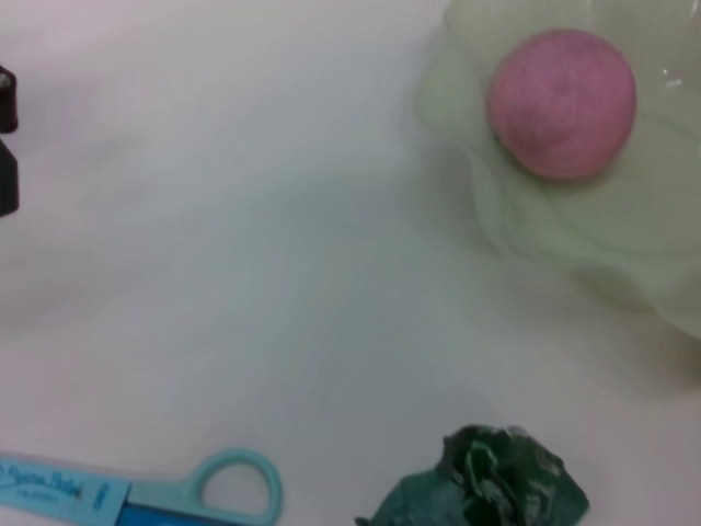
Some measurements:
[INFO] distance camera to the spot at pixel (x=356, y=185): 32 cm
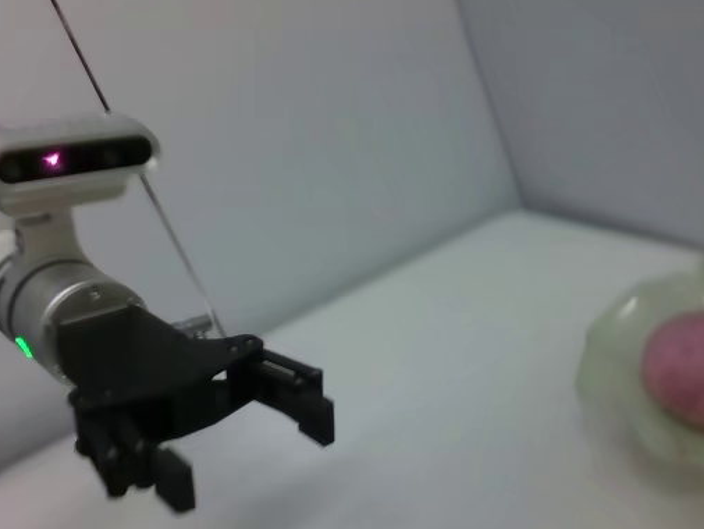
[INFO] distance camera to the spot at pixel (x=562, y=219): 87 cm
